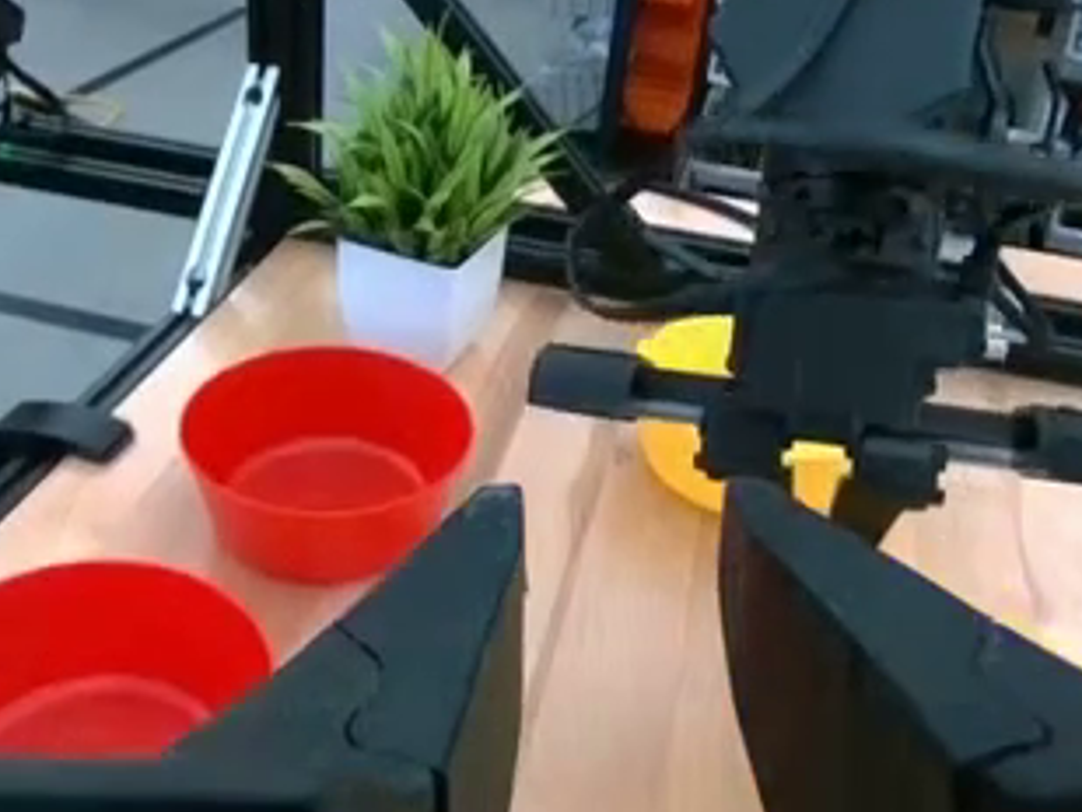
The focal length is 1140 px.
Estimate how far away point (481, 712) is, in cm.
7.0
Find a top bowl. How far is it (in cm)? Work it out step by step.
Location: (330, 428)
Endpoints: (210, 507), (467, 406)
Size in pixels = sqrt((467 - 210)^2 + (507 - 406)^2) = 276 px
Actual size ≈ 11.6 cm
Distance = focal length * actual size / size in pixels = 1140 * 11.6 / 276 = 47.9 cm
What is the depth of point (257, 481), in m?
0.496
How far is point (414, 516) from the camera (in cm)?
44.0
